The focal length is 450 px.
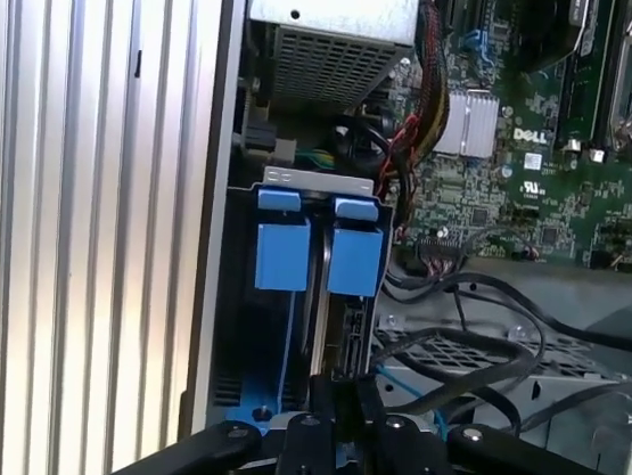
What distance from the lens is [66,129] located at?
0.305m

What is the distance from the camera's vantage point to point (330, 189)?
0.181 m

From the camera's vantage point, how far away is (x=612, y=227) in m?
0.351

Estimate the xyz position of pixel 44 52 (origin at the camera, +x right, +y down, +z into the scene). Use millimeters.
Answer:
(-182, -124, 300)

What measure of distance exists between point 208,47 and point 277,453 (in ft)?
0.960

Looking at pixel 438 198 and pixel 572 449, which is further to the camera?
pixel 438 198

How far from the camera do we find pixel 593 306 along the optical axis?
36.6 cm

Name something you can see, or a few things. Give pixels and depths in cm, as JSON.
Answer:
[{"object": "disk", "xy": [341, 334], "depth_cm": 18.9}]

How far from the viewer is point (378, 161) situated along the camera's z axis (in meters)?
0.271

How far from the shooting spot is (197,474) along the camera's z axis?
91 millimetres

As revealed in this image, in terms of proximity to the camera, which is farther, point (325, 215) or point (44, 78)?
point (44, 78)

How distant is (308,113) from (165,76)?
0.350 ft

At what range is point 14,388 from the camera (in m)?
0.306

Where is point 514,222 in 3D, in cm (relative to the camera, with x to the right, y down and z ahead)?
(14.8, -1.1, 33.9)

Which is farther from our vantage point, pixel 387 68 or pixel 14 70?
pixel 14 70

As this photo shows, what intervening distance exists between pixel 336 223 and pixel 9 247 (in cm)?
24.8

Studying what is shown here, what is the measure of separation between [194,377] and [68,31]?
264 millimetres

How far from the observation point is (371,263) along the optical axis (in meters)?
0.184
